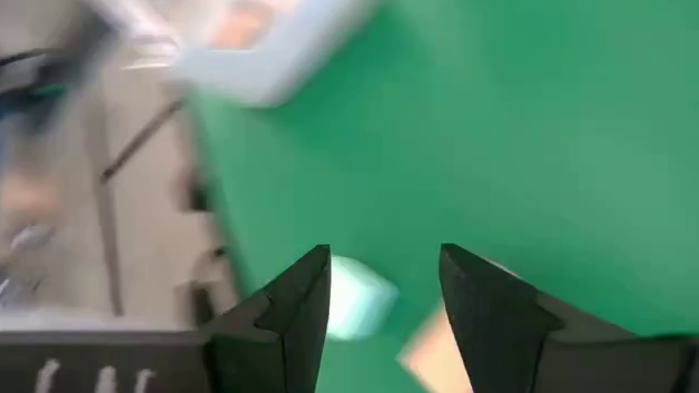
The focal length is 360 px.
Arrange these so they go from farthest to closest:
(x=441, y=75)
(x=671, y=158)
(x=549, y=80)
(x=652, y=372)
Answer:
(x=441, y=75) > (x=549, y=80) > (x=671, y=158) > (x=652, y=372)

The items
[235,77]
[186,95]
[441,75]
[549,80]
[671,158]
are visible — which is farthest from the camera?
[186,95]

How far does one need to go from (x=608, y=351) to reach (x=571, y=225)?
0.122 m

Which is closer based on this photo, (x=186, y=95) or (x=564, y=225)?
(x=564, y=225)

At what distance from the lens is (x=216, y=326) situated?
2.27 inches

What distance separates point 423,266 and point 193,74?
16.8cm

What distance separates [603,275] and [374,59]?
15.8 cm

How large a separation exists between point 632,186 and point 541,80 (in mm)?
59

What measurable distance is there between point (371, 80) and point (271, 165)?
86 millimetres

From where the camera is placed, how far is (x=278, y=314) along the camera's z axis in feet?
0.208

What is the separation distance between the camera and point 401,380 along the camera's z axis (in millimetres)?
178

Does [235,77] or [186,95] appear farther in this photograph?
[186,95]

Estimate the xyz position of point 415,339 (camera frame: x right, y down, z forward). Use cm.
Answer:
(3.3, 7.0, 17.7)

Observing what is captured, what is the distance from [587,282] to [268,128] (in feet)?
0.657

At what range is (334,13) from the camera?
224mm

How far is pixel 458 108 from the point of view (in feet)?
0.597

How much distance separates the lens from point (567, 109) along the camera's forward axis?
6.18 inches

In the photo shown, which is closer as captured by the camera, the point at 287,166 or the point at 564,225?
the point at 564,225

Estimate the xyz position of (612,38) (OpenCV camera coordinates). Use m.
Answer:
(0.112, -0.067, 0.152)

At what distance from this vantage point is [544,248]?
0.154 meters

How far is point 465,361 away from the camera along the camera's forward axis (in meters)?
0.087

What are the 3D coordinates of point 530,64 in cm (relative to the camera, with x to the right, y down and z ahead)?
(8.5, -6.2, 16.7)

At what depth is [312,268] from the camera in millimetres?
85
